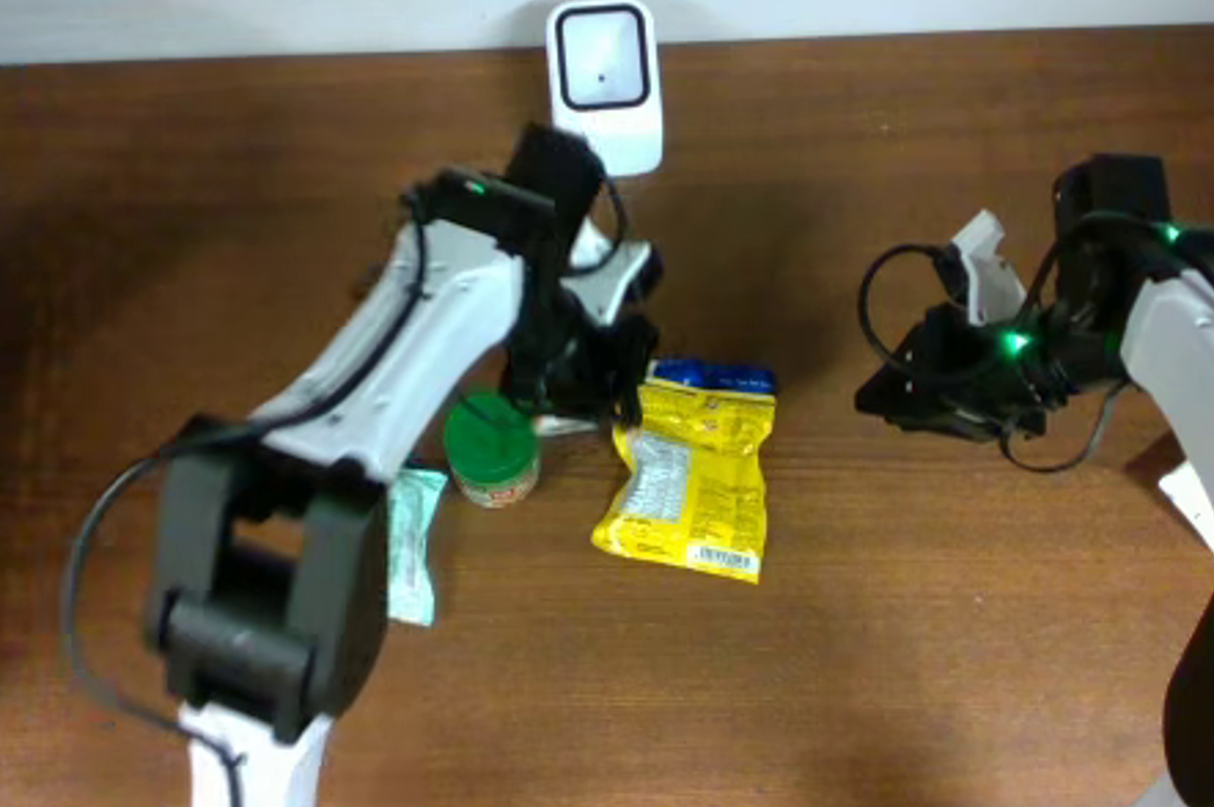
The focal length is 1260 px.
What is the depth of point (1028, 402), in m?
0.75
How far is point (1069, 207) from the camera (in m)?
0.74
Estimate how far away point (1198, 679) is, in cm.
50.5
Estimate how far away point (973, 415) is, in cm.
76.9
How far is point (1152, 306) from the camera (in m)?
0.60
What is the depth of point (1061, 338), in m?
0.72
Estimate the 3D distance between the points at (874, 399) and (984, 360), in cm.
9.7
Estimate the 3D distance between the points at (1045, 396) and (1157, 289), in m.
0.15
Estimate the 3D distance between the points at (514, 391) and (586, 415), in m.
0.05
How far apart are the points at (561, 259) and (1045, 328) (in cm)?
28.5
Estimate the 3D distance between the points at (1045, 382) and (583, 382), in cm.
27.8
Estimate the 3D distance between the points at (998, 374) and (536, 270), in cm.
29.1
